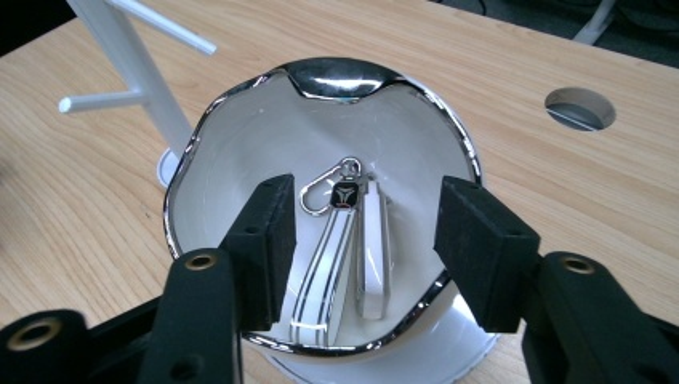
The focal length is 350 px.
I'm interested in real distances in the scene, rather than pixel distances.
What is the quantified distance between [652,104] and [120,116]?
17.54 inches

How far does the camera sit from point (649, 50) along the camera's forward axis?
1136 mm

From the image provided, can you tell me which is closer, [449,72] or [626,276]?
[626,276]

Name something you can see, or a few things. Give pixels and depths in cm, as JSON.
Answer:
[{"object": "white strap keychain", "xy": [329, 271], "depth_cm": 15.8}, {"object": "post", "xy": [136, 64], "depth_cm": 18.6}, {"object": "bowl", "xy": [337, 76], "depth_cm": 13.6}]

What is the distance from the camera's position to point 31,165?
29.6cm

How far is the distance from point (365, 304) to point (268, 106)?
0.105 meters

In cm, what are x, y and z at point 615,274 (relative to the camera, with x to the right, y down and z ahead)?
(15.8, 4.7, 19.8)

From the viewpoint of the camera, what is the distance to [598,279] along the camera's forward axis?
6.4 centimetres

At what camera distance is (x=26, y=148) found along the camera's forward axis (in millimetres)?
310

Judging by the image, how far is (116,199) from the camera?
0.869 feet

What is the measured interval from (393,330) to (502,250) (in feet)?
0.202

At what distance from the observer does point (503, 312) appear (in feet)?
0.254

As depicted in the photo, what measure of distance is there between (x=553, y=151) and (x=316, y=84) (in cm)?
20.0

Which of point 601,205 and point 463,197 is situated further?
point 601,205

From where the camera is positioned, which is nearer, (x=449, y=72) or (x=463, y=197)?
(x=463, y=197)

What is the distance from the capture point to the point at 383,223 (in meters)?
0.162

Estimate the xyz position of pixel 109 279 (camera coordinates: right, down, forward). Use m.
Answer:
(-0.151, 0.058, 0.227)

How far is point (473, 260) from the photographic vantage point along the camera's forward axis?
0.083 metres
